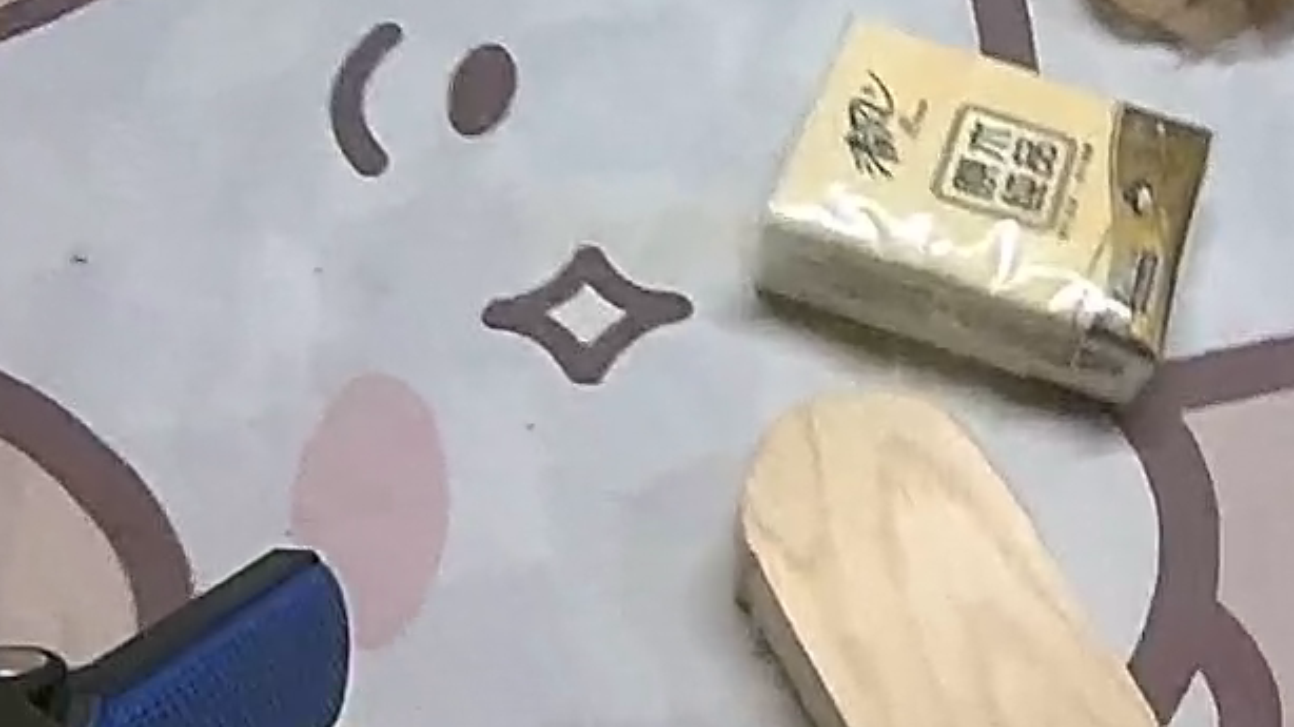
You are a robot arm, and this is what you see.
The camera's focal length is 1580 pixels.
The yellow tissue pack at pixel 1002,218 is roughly 0.07 m across.
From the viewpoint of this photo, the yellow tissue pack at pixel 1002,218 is 0.28 m away.
